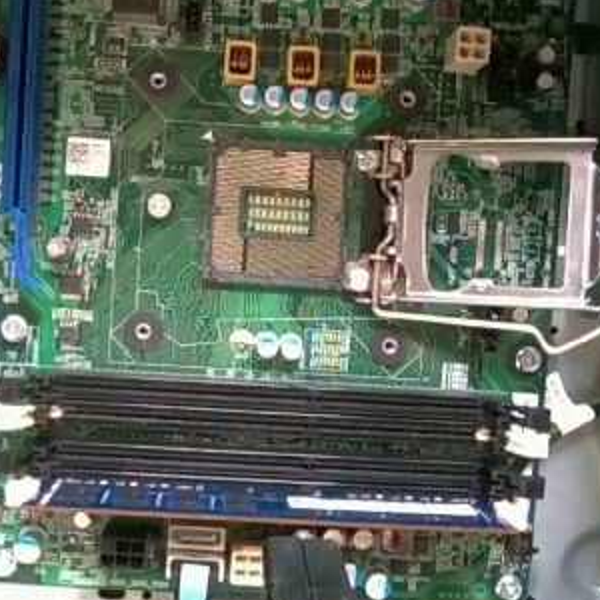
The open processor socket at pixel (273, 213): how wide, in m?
0.041 m
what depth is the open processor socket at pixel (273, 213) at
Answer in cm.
24.0 cm
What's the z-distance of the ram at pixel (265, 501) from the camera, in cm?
23.1 cm
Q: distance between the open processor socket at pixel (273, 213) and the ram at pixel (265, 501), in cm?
8.6 cm
